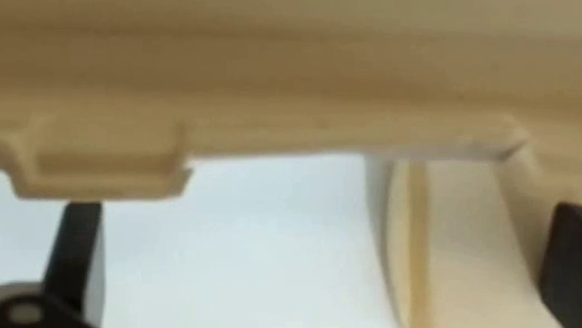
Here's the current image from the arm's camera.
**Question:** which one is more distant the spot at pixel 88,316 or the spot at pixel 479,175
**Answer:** the spot at pixel 479,175

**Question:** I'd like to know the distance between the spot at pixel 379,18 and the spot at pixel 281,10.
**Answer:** about 21 mm

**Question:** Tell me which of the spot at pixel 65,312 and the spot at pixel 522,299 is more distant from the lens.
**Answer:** the spot at pixel 522,299

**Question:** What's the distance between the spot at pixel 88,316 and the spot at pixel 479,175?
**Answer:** about 92 mm

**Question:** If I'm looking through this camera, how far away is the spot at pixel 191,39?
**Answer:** about 180 mm

